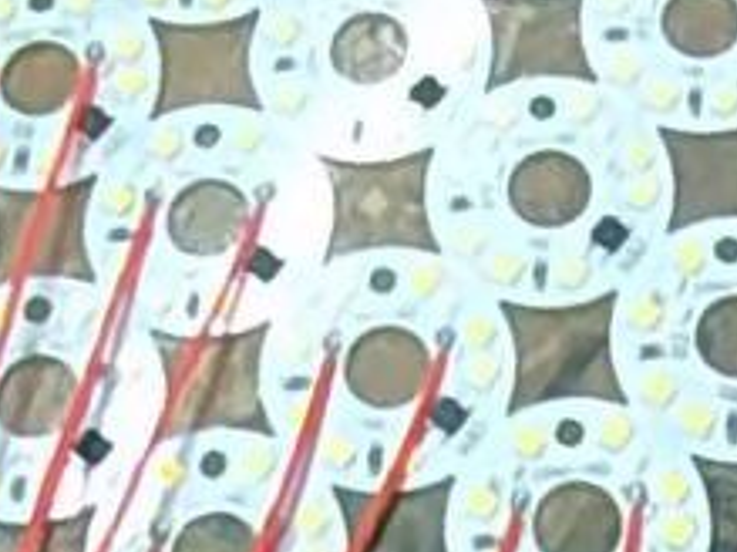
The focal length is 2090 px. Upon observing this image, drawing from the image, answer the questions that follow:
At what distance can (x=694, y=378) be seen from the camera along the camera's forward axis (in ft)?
0.831

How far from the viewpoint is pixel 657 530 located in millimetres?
248

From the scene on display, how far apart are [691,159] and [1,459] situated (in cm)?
9.3

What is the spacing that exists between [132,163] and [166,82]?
12 mm

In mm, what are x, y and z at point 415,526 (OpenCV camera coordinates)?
(6, 30, 252)

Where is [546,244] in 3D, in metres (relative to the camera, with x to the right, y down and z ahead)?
(0.022, -0.004, 0.262)

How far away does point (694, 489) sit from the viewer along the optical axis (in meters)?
0.249

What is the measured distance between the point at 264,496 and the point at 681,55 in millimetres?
78

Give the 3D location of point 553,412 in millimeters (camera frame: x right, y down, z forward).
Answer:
(23, 17, 255)

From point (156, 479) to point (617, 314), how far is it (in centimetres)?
6.0

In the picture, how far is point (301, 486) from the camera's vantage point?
10.03 inches

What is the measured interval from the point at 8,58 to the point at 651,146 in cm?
8.5

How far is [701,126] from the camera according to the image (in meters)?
0.265

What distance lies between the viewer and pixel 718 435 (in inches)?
9.87

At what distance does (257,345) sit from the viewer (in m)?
0.262

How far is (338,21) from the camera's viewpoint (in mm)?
275

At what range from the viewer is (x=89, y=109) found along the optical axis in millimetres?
275
